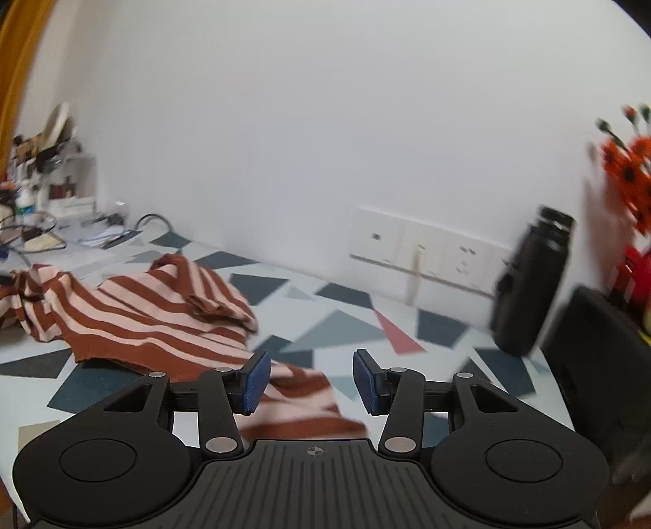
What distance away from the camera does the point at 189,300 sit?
1.244 feet

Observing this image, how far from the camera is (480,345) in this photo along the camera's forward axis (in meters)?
0.443

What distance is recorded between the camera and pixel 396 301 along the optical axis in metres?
0.573

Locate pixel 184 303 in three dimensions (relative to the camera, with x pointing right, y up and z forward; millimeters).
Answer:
(-168, -27, 378)

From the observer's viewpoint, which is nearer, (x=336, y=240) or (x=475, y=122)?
(x=475, y=122)

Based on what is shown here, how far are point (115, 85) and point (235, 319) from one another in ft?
3.126

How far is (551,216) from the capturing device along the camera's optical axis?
0.351 metres

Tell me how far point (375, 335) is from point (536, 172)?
0.414m

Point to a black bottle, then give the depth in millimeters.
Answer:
(529, 285), 395 millimeters

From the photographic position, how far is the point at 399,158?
1.643 feet

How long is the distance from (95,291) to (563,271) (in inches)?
26.32

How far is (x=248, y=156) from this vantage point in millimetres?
610

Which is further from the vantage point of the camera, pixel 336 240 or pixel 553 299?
pixel 336 240

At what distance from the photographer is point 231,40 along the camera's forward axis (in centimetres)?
53.2

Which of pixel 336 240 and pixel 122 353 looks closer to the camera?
pixel 122 353

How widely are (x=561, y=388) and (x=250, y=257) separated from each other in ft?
2.200

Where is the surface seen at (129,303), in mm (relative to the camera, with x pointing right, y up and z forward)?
(-229, -26, 334)

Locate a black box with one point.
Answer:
(605, 366)

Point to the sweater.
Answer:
[300,403]

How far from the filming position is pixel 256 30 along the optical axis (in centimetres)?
50.6

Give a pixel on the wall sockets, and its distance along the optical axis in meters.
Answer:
(427,248), 0.524 meters
